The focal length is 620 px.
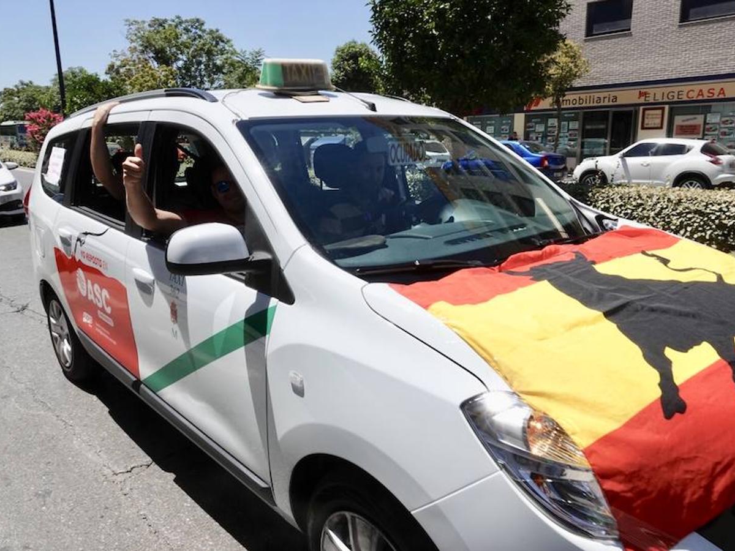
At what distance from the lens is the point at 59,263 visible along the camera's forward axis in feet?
13.0

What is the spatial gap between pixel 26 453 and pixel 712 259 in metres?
3.74

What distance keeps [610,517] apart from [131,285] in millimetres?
2392

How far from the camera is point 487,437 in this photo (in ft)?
4.94

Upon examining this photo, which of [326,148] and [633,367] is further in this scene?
[326,148]

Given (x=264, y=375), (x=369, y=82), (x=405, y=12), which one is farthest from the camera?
(x=369, y=82)

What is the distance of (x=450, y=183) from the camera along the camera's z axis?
2.80 metres

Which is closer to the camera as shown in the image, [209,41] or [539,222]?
[539,222]

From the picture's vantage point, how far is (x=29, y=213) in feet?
15.0

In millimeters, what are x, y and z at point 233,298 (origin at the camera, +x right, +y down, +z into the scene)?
(-502, 86, 2329)

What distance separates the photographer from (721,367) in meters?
1.71

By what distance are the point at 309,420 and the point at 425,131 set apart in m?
1.66

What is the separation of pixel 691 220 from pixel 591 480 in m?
7.00

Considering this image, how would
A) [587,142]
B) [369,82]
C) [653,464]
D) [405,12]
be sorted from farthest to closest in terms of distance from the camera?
[369,82], [587,142], [405,12], [653,464]

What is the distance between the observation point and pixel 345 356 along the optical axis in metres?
1.81

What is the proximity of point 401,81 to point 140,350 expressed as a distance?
24.7ft

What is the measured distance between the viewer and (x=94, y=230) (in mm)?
3454

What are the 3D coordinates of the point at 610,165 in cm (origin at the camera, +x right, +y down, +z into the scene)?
(682, -309, 1725)

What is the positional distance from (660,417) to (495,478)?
0.44 m

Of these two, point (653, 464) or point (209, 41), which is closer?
point (653, 464)

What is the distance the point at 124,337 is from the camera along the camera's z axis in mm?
3226

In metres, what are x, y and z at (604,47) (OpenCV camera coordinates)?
(9.59, -9.22, 24.82)

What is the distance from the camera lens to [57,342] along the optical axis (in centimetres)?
465
